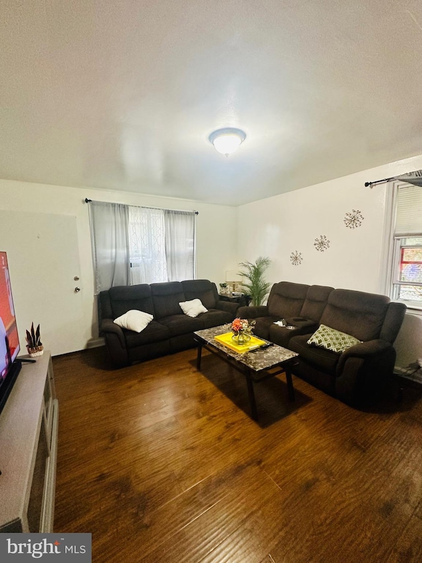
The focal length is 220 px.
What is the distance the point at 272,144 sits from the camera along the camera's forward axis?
206 centimetres

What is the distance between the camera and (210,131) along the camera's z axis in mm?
1828

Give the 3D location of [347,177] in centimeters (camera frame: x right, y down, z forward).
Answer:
(182, -138, 295)

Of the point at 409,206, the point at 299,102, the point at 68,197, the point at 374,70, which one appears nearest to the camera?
the point at 374,70

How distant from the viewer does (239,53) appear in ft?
3.60

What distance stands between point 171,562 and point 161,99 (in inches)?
100

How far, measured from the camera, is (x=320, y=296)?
10.4 ft

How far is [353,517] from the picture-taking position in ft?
4.08

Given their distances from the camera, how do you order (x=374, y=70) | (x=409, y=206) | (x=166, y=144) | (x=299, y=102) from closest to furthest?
1. (x=374, y=70)
2. (x=299, y=102)
3. (x=166, y=144)
4. (x=409, y=206)

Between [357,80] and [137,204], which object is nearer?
[357,80]

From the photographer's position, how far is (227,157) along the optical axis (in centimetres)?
232

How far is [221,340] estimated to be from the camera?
98.9 inches

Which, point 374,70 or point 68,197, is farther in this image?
point 68,197

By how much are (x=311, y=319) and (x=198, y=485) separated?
2393mm

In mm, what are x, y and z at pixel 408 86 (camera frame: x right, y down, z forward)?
(1186, -1168, 1331)

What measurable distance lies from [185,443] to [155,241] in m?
3.07

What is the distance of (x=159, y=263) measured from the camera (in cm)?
404

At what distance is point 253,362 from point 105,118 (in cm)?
231

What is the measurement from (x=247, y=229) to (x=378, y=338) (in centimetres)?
303

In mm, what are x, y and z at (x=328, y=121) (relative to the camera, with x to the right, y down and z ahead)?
(896, -1222, 1698)

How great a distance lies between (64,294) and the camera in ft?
10.8

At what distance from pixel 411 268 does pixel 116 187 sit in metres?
4.06

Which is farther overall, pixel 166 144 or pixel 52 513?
pixel 166 144
